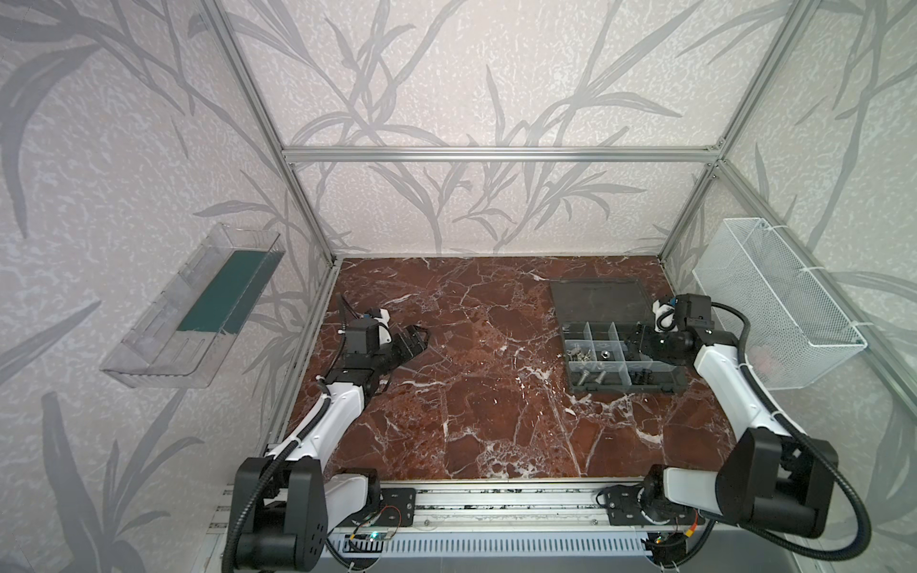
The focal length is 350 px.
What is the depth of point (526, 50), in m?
0.797
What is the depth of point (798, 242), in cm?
74.9
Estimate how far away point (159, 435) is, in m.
0.627
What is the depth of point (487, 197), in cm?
110.4
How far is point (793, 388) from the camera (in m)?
0.717
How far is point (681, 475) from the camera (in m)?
0.602
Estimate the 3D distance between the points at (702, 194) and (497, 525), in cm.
103.9
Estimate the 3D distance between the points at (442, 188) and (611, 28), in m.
0.571
